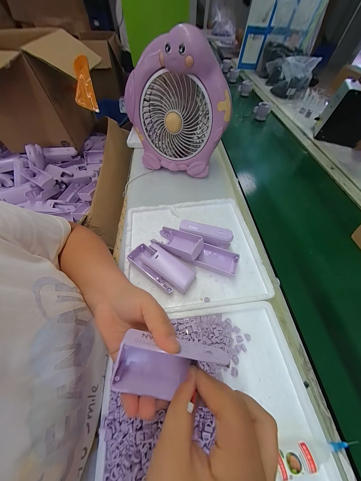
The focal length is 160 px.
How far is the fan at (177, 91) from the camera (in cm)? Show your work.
Edges: (190, 24), (191, 177)
Real span ≈ 40.0 cm
Span in the image = √((191 − 190)² + (177 − 24)²) = 153 px
Depth = focal length × real span ÷ span in the image = 160 × 40.0 ÷ 153 = 41.8 cm
